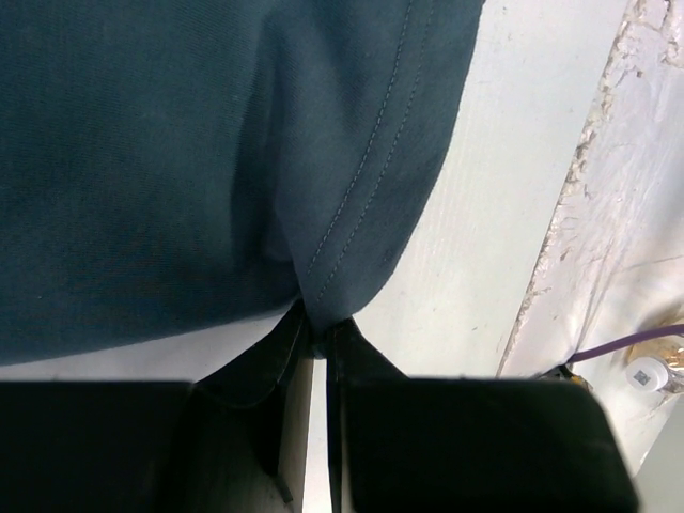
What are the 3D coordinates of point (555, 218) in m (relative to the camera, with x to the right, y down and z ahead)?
(0.128, -0.026, 0.244)

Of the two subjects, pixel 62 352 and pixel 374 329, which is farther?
pixel 374 329

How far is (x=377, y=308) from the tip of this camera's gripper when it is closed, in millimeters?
46

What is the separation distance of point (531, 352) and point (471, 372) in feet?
0.218

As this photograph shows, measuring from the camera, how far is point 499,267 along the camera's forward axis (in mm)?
231

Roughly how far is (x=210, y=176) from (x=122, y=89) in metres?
0.030

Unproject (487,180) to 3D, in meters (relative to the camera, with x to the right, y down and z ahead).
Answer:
(0.071, -0.039, 0.195)

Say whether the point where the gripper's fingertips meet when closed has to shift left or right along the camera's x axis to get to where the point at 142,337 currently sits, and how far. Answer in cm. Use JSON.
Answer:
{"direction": "left", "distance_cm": 5.3}

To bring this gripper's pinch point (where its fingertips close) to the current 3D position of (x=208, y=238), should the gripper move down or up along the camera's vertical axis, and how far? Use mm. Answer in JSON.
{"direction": "up", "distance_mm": 24}

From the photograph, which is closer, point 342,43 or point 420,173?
point 342,43

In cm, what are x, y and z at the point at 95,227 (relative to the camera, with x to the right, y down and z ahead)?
(-6.2, -0.9, 10.6)

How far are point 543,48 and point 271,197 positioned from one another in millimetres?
142

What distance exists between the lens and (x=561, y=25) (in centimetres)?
18.1

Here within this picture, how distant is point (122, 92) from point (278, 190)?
0.049 meters

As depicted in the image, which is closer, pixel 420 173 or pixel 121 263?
pixel 121 263

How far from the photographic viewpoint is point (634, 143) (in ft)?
0.852

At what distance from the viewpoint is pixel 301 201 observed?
0.423 feet

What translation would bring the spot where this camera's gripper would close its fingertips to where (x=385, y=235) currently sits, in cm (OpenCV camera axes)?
(2.2, -2.6, -0.8)

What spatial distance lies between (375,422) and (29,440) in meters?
0.028

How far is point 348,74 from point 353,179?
0.030m

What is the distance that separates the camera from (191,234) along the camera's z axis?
0.121 m

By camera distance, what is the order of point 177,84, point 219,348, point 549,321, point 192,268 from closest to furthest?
point 177,84
point 192,268
point 219,348
point 549,321

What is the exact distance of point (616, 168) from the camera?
0.851 ft

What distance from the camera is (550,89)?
0.195 meters

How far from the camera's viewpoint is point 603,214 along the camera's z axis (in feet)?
0.902

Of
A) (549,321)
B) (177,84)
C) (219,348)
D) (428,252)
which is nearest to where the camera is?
(177,84)

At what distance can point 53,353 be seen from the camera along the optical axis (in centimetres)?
11.4
